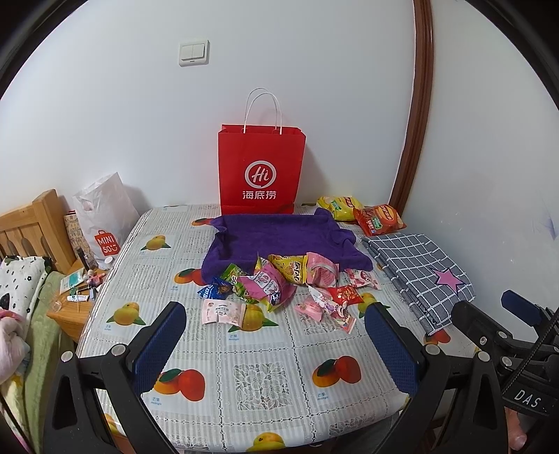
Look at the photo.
Give me the range from the camera to the point at <271, 409>. Tell me briefly.
About 0.231 meters from the camera.

From where the camera sits, does the point at <262, 279> lie nearer than the point at <231, 177>? (yes/no)
Yes

How far from the camera would you say the point at <221, 366> is? Tell me briefly.
Close to 0.282 meters.

Camera-to-point at <182, 288> range? Tell me briefly.
0.406 meters from the camera.

Estimate depth: the point at <412, 220>. Tell me briefly.
Roughly 0.751 meters.

Can you tell how far the point at <97, 275> is from the camera? Tell me briefly.
0.584 meters.

Estimate how far the point at <262, 279> lies from the point at <231, 177> in the physical scene. Tell me briefly.
Roughly 0.324 meters in a straight line.

